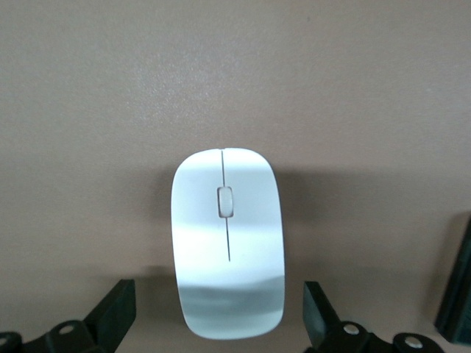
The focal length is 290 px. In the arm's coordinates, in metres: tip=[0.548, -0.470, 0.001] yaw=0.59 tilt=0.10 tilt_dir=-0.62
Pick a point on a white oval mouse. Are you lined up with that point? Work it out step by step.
White oval mouse: at (228, 258)
Spot straight below the gripper: (219, 287)
Error right in the image ~ 0.005 m
Error up in the image ~ 0.022 m
Image right, in the arm's axes = (cos(yaw), sin(yaw)) = (cos(0.59), sin(0.59)) = (0.831, 0.556)
Image up, in the arm's axes = (-sin(yaw), cos(yaw)) = (-0.556, 0.831)
Move = error right * image right + error up * image up = 0.005 * (0.831, 0.556) + 0.022 * (-0.556, 0.831) = (-0.008, 0.021) m
New position = tip + move = (0.548, -0.470) + (-0.008, 0.021) = (0.540, -0.449) m
Length of the move = sqrt((-0.008)**2 + 0.021**2) = 0.022 m
Lined up (within 0.02 m)? 0.022 >= 0.02, so no
